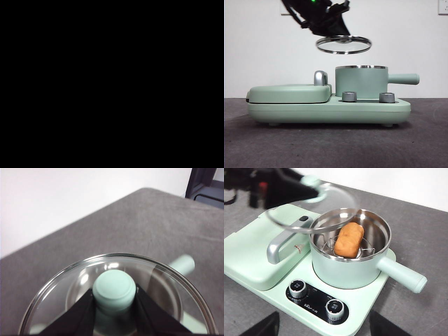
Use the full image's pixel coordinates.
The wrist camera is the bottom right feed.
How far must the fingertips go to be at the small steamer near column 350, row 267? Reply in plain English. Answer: 0.221 metres in a straight line.
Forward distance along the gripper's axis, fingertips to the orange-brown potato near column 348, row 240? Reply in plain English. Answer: Roughly 0.255 metres ahead of the tips.
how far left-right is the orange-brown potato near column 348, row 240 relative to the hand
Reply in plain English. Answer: Around 0.045 metres right.
